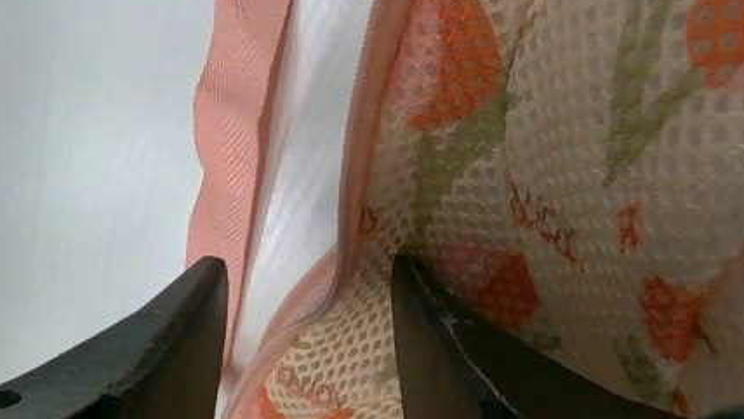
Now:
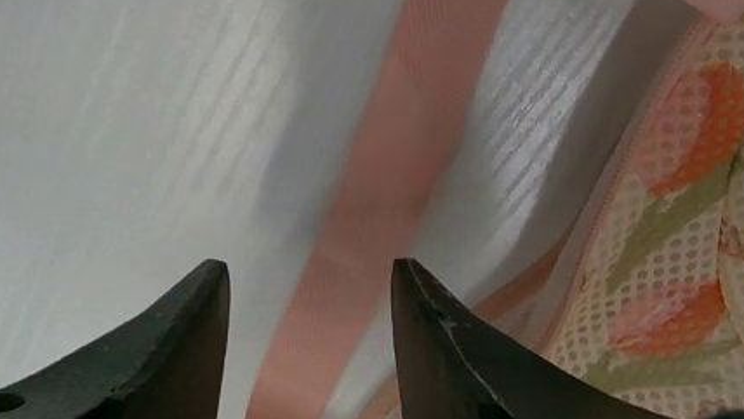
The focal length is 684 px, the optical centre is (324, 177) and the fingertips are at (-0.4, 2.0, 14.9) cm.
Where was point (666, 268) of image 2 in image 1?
[460, 219]
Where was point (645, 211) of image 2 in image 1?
[418, 146]
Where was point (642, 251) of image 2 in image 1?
[434, 192]
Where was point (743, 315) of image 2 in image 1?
[548, 303]
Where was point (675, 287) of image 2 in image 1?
[476, 246]
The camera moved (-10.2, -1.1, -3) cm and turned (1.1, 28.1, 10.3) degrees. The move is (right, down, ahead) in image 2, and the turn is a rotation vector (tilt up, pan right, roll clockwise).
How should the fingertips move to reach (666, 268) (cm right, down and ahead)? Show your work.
Same point in image 1: (460, 219)
Lens distortion: small
Without the rotation = (460, 219) rotated by (-1.1, -28.1, -10.3) degrees = (126, 239)
Disparity in x = 126 − 666 = -540 px
Pixels from centre = 126 − 324 = -198 px
Depth = (focal length × move right − pixels from centre × move ahead) ÷ disparity = (684 × (-10.2) − (-198) × (-3)) ÷ (-540) = (-6976.8 − 594) ÷ (-540) = -7570.8 ÷ (-540) = 14.0 cm
Right of the camera = (x − centre x) × depth ÷ focal length = (666 − 324) × 14.0 ÷ 684 = 7.0 cm
Down from the camera = (y − centre y) × depth ÷ focal length = (268 − 177) × 14.0 ÷ 684 = 1.9 cm
From the fingertips = (right, down, depth) − fingertips = (7.0, 1.9, 14.0) − (-0.4, 2.0, 14.9) = (7.4, -0.1, -0.9) cm
Would the fingertips close on that exact spot? no
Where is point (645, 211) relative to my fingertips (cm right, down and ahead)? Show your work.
Same point in image 1: (418, 146)
Lens distortion: small
Without the rotation = (418, 146) rotated by (-1.1, -28.1, -10.3) degrees = (67, 173)
Disparity in x = 67 − 645 = -578 px
Pixels from centre = 67 − 324 = -257 px
Depth = (focal length × move right − pixels from centre × move ahead) ÷ disparity = (684 × (-10.2) − (-257) × (-3)) ÷ (-578) = (-6976.8 − 771) ÷ (-578) = -7747.8 ÷ (-578) = 13.4 cm
Right of the camera = (x − centre x) × depth ÷ focal length = (645 − 324) × 13.4 ÷ 684 = 6.3 cm
Down from the camera = (y − centre y) × depth ÷ focal length = (211 − 177) × 13.4 ÷ 684 = 0.7 cm
From the fingertips = (right, down, depth) − fingertips = (6.3, 0.7, 13.4) − (-0.4, 2.0, 14.9) = (6.7, -1.3, -1.5) cm
Would the fingertips close on that exact spot? no
